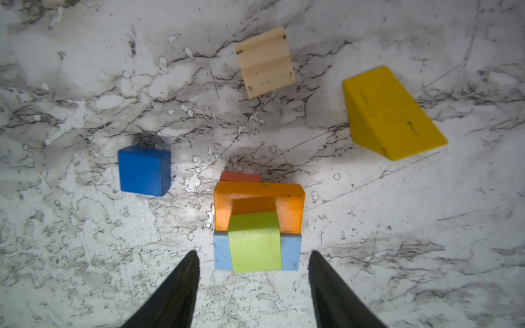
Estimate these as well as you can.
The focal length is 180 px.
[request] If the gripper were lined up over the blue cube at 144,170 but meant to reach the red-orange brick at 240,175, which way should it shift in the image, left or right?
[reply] Right
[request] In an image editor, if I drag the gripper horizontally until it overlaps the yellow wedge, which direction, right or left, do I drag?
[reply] Right
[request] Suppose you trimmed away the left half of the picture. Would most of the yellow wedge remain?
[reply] Yes
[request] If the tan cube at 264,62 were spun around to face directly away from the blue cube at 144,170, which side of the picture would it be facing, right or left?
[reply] Right
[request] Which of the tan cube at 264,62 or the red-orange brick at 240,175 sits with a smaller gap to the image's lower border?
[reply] The red-orange brick
